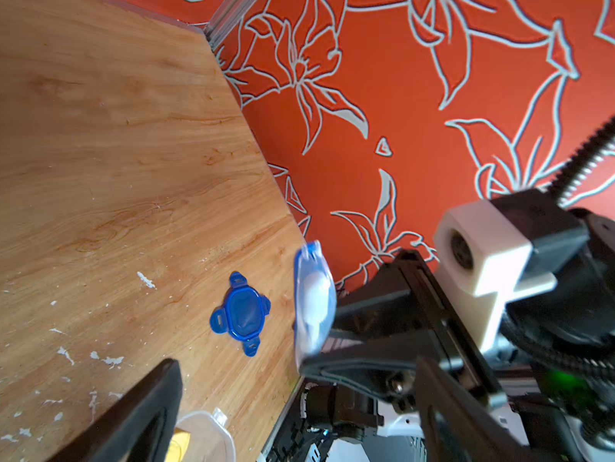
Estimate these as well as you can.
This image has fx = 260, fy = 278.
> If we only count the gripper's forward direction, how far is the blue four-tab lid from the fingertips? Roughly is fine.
25cm
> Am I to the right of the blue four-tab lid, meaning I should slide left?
yes
